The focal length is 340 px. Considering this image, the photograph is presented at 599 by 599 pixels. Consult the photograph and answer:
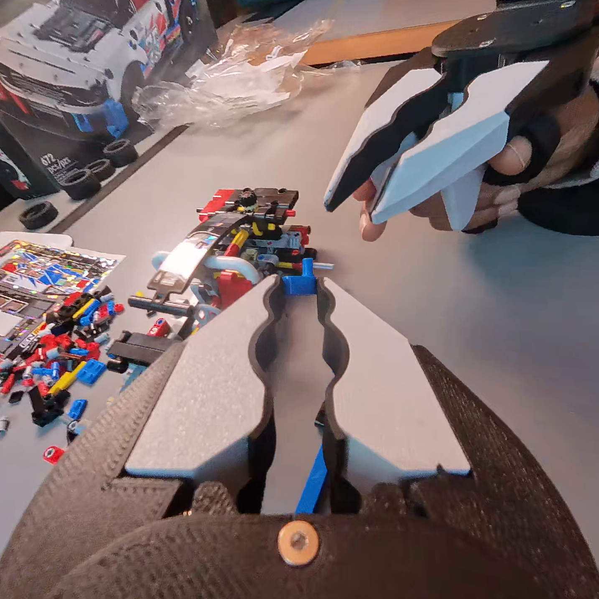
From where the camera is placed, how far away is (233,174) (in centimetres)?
41.2

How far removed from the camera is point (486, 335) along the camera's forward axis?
0.200 m

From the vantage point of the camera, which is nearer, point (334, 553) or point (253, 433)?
point (334, 553)

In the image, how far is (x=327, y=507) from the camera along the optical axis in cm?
15.8

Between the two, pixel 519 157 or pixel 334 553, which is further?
pixel 519 157

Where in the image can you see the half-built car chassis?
(242, 241)

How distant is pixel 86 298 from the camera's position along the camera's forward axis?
299mm

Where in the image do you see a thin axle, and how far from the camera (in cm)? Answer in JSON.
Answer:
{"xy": [323, 266], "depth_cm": 24.6}

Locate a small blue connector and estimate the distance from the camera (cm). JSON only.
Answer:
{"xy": [298, 283], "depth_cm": 14.4}

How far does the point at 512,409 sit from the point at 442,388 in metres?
0.120

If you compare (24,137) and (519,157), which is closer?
(519,157)

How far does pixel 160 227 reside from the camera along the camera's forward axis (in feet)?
1.198

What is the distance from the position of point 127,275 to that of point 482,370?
30.3cm

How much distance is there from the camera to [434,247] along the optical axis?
25.8 cm

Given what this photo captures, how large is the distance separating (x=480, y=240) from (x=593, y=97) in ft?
0.315

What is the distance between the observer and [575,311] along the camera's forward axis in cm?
19.7

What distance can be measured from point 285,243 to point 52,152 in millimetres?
422

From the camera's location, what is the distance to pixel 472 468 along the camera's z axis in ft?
0.207

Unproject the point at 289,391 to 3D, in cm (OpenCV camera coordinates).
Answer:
(-0.6, 5.6, 20.4)

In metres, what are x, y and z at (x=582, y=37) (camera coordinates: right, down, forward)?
(0.124, -0.114, 0.151)
